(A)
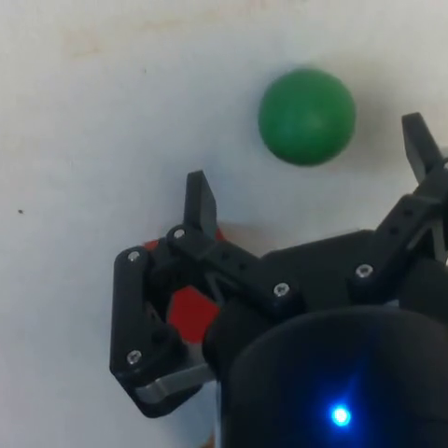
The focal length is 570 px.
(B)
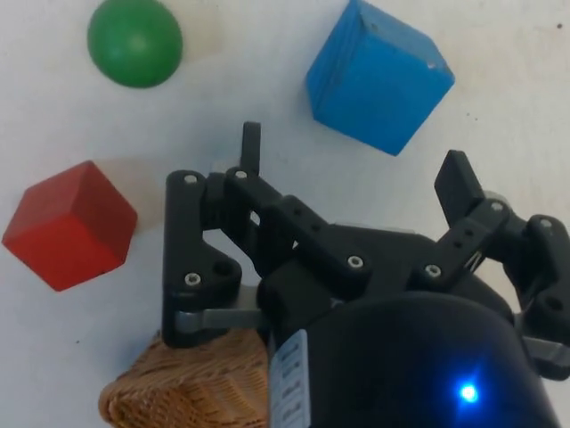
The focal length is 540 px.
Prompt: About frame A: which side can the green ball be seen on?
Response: right

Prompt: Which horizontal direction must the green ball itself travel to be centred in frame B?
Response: right

